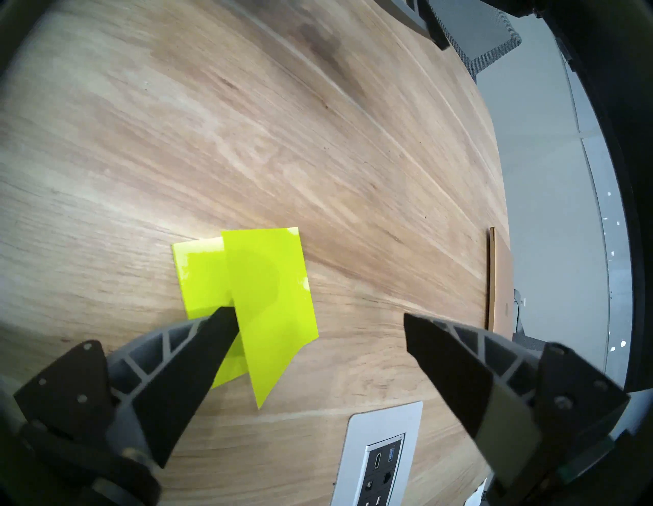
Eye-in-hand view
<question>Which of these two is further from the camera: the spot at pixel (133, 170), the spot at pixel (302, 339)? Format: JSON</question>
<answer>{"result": "spot at pixel (302, 339)"}</answer>
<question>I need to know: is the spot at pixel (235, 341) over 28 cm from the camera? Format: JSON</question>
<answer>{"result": false}</answer>
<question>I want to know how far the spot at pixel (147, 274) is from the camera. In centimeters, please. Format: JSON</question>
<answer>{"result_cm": 11.1}</answer>
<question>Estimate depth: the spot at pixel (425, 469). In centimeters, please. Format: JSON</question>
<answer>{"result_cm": 25.7}</answer>
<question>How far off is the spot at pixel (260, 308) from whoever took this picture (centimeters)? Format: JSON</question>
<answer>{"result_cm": 11.3}</answer>
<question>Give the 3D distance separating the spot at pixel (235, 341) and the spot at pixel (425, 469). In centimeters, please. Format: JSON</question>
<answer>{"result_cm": 31.1}</answer>
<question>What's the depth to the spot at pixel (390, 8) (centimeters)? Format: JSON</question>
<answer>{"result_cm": 12.2}</answer>
